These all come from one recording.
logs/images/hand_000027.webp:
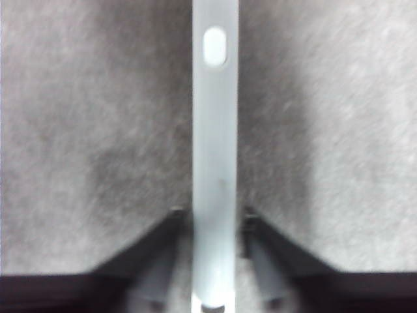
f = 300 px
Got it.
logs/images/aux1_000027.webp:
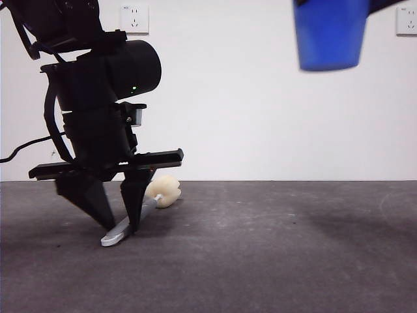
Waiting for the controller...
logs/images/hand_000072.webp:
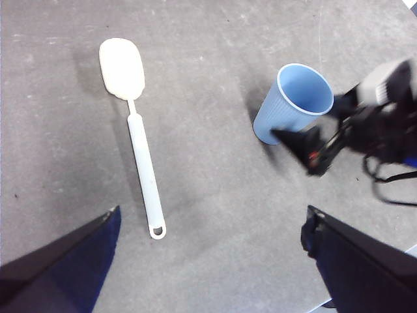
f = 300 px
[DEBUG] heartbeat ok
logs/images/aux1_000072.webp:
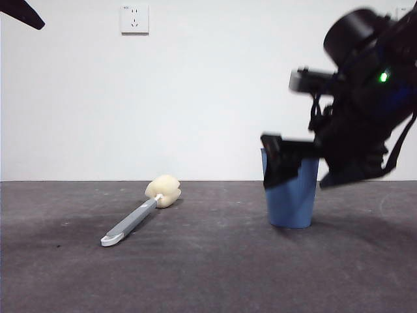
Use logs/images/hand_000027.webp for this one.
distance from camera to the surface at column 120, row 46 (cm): 13.6
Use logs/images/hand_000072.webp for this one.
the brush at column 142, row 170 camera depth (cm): 36.9
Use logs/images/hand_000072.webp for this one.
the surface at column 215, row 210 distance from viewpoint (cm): 39.3
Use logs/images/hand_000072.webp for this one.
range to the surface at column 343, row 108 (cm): 39.8
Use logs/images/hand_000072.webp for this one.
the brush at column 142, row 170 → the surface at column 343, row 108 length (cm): 27.6
